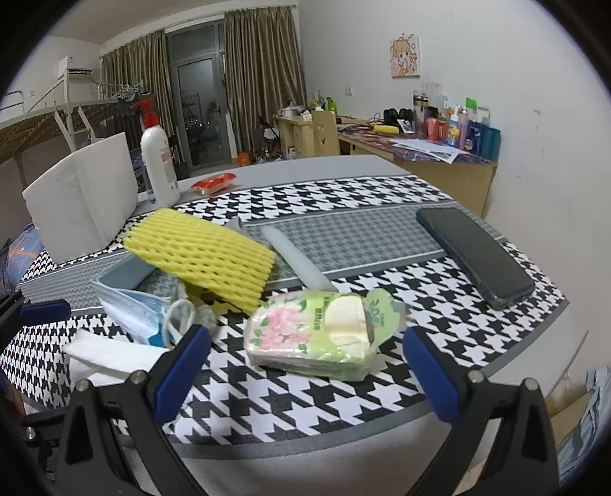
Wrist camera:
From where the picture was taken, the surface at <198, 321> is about 142 millimetres away.
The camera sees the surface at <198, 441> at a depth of 92 millimetres.
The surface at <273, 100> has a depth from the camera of 3024 millimetres.
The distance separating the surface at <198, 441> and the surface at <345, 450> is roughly 81 millimetres.
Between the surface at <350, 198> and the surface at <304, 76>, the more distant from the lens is the surface at <304, 76>.
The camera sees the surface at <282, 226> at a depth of 269 millimetres.
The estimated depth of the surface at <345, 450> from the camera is 90 millimetres.
